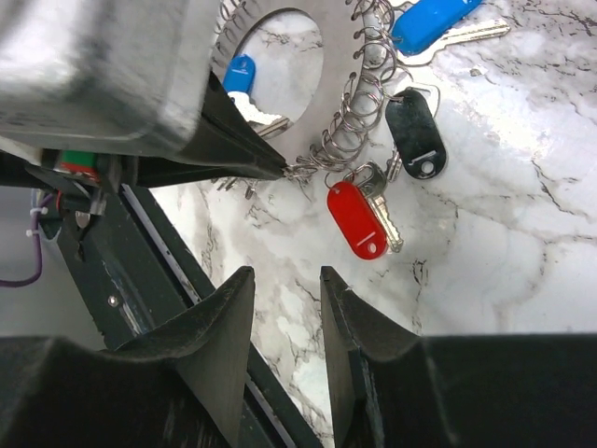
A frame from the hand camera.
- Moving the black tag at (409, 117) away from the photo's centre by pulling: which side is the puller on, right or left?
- right
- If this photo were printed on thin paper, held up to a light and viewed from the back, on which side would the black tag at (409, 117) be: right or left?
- left
